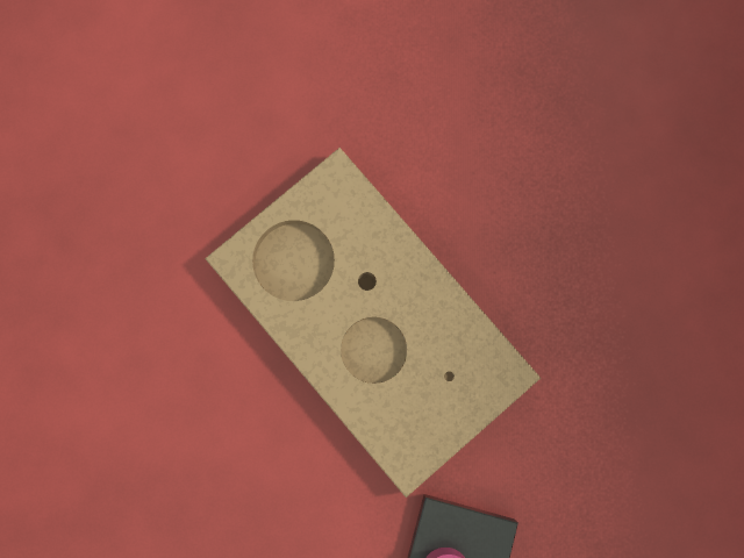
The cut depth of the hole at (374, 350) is 0.6 cm.
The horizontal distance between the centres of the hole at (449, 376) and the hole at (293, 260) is 8.1 cm.
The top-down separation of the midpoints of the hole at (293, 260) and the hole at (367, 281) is 3.2 cm.
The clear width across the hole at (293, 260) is 3.4 cm.
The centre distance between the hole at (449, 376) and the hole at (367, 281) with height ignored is 5.2 cm.
